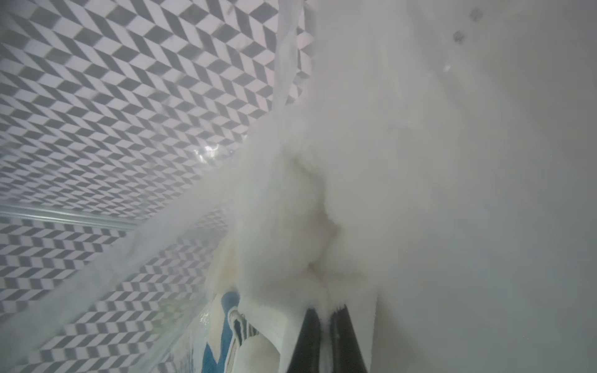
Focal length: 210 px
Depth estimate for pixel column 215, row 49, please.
0.307 meters.
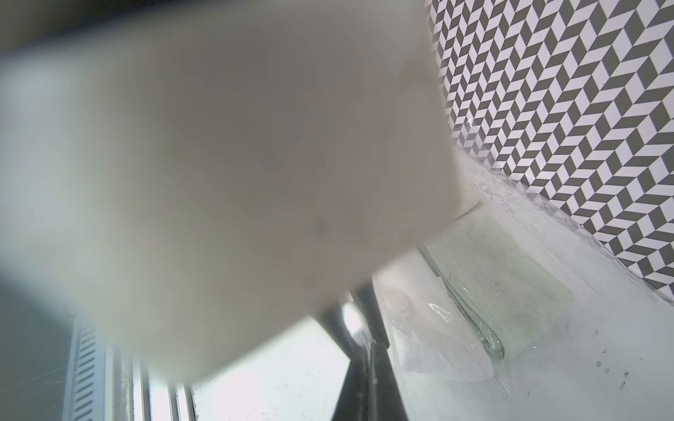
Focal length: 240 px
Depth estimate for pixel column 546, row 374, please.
0.330 meters.
